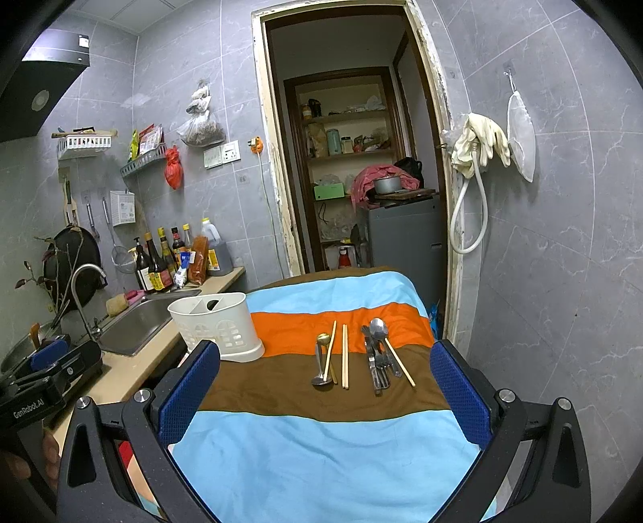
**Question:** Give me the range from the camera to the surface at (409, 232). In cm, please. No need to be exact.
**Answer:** It's roughly 132 cm from the lens.

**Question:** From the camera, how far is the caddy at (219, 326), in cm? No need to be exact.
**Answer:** Close to 43 cm.

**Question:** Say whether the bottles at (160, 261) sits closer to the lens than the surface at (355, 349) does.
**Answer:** No.

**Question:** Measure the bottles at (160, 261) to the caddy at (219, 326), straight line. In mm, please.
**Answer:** The distance is about 708 mm.

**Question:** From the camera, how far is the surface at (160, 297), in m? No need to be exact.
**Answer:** About 0.87 m.

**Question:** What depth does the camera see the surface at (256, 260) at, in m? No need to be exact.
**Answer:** About 1.06 m from the camera.

